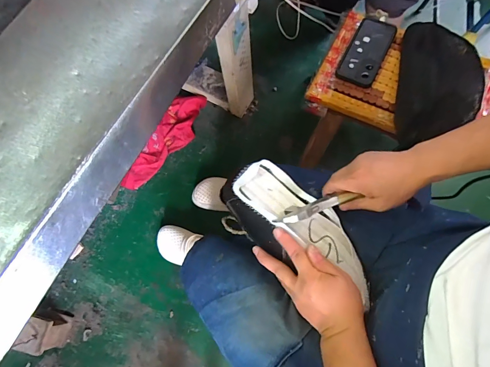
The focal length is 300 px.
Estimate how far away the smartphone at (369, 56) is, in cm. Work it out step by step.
Edges: (380, 20), (351, 84)
True size parallel to the image plane: about 15.1 cm
Size in the image = sqrt((380 - 351)^2 + (84 - 20)^2) = 70 px
Distance from the camera = focal length * true size / size in the image = 300 * 15.1 / 70 = 64.7 cm
